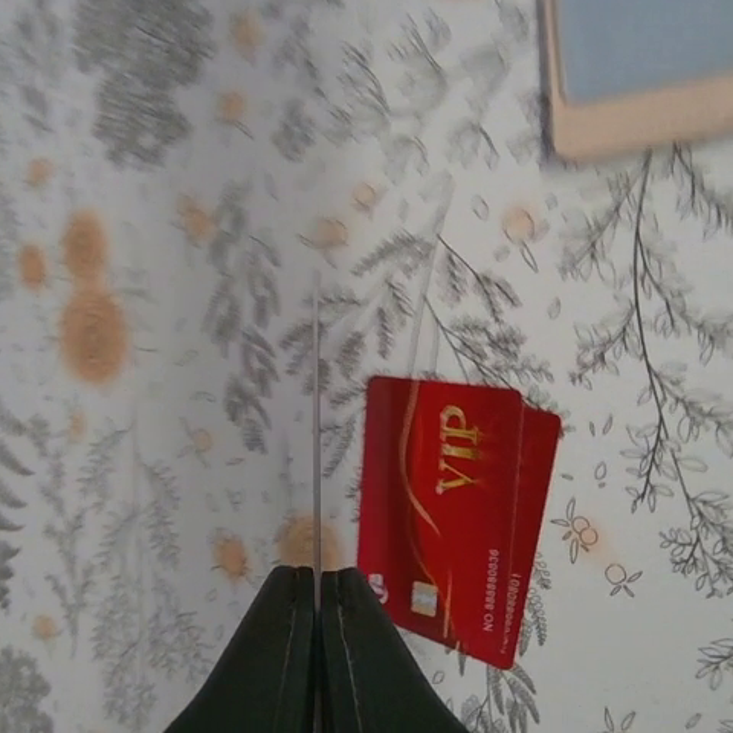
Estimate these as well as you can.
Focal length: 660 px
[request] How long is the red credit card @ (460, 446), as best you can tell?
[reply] 0.087 meters
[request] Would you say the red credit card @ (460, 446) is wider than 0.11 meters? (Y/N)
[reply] N
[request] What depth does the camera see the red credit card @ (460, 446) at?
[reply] 0.215 meters
